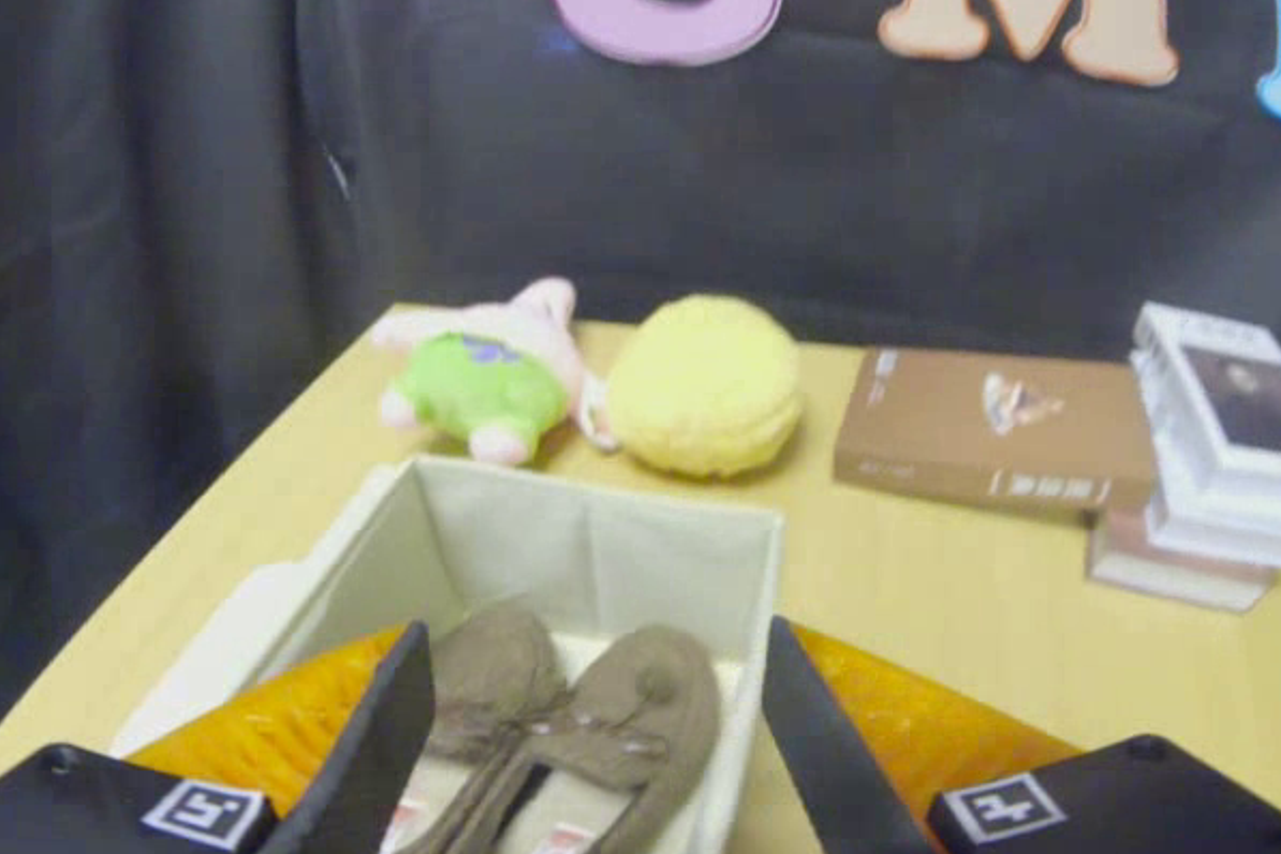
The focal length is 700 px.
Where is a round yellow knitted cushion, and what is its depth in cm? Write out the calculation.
Pixel: (711, 359)
Edges: (608, 386), (797, 386)
Apparent span = 797 - 608 = 189 px
True span ≈ 15.0 cm
Depth = focal length · true span / apparent span = 700 · 15.0 / 189 = 55.6 cm
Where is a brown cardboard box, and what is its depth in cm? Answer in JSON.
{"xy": [988, 430], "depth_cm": 52.3}
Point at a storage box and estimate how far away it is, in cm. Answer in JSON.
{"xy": [453, 537], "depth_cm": 38.3}
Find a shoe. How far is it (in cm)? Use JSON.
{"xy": [595, 777], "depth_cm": 31.5}
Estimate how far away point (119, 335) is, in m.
0.702
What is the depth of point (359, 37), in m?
0.775
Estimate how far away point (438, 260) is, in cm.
100.4
